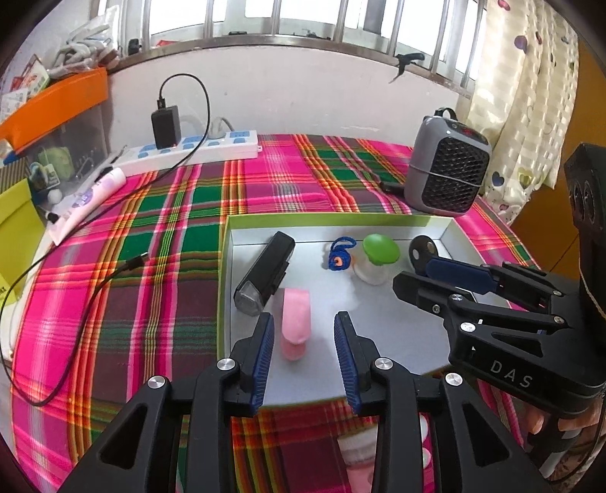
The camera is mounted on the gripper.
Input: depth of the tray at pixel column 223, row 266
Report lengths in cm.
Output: 15.6cm
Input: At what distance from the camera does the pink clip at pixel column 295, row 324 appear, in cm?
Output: 13.7cm
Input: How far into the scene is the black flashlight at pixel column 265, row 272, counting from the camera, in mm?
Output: 159mm
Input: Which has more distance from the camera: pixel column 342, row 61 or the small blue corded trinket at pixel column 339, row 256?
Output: Pixel column 342, row 61
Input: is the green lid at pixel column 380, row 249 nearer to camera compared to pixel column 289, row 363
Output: No
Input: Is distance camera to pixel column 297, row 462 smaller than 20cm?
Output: Yes
